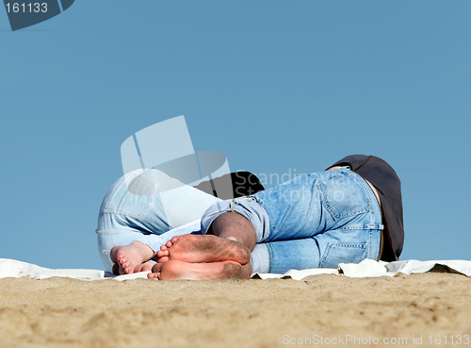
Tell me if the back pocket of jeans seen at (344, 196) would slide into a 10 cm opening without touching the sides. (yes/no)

No

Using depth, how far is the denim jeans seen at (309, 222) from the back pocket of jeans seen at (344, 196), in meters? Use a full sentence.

As the crow flies, the denim jeans seen at (309, 222) to the back pocket of jeans seen at (344, 196) is 0.133 m.

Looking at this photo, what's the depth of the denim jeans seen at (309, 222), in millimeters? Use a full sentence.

The distance between the lens and the denim jeans seen at (309, 222) is 1880 mm.

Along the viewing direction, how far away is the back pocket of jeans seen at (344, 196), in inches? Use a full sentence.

Looking through the camera, the back pocket of jeans seen at (344, 196) is about 74.5 in away.

